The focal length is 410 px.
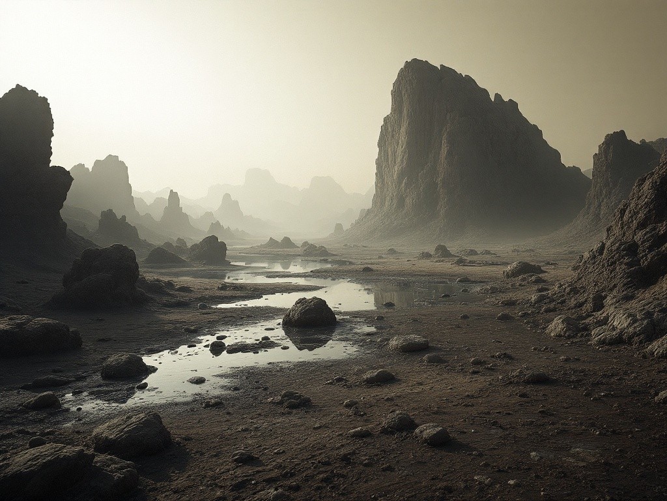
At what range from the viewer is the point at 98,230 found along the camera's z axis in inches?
2432

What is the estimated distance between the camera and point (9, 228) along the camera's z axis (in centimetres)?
2989

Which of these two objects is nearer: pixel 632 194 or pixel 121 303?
pixel 632 194

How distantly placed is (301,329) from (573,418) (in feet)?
38.5

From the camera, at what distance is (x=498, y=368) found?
416 inches

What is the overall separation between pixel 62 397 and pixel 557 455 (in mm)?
10653

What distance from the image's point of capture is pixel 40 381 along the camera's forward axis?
10.6 metres

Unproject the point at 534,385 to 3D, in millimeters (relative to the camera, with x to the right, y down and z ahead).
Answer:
(4399, 2959, 8891)

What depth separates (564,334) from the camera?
42.3 feet

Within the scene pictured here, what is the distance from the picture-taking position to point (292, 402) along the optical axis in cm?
888

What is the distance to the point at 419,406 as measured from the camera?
8.26 meters

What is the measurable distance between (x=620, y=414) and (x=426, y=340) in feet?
21.2

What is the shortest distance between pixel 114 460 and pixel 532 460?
6207mm

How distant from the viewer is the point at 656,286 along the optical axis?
12500 mm

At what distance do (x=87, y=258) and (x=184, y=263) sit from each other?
30.9 m

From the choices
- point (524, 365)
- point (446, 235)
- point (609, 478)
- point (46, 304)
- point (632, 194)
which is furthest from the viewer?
point (446, 235)

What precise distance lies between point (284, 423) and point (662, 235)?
46.3 ft

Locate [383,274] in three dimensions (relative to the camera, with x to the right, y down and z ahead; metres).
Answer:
(4.69, 2.24, 38.19)

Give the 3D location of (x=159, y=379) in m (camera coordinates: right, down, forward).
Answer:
(-4.88, 3.62, 11.41)

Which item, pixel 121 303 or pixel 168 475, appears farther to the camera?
pixel 121 303

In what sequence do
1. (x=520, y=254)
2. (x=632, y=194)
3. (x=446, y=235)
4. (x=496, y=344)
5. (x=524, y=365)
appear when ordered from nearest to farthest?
(x=524, y=365) → (x=496, y=344) → (x=632, y=194) → (x=520, y=254) → (x=446, y=235)

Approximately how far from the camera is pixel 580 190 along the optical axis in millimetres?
75000
